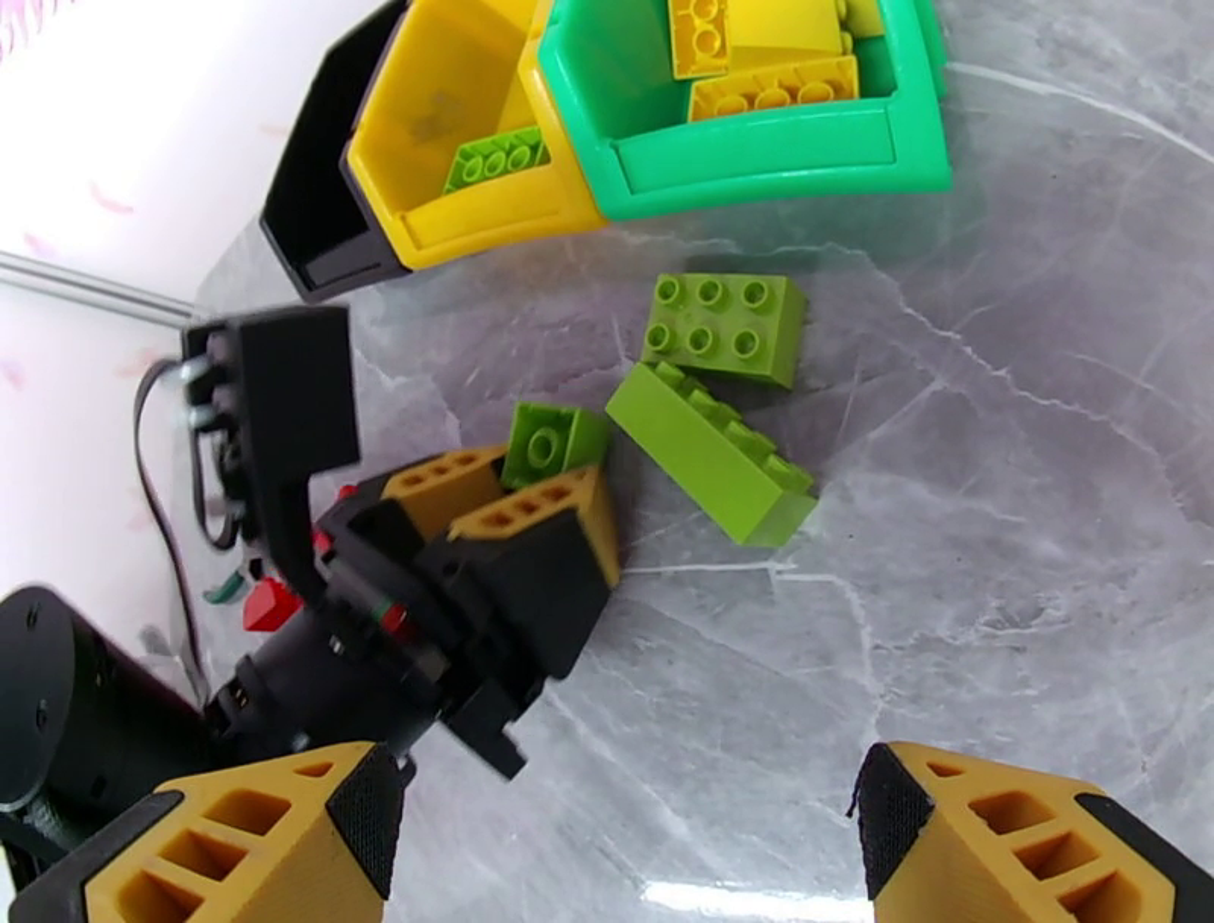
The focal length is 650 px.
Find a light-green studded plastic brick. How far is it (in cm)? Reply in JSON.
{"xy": [554, 441], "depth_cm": 22.2}
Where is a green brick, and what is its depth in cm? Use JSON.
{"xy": [735, 325], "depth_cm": 19.2}
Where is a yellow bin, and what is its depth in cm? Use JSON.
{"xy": [462, 78], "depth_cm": 28.2}
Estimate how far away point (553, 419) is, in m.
0.229
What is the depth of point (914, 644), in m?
0.165
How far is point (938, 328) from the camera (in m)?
0.173
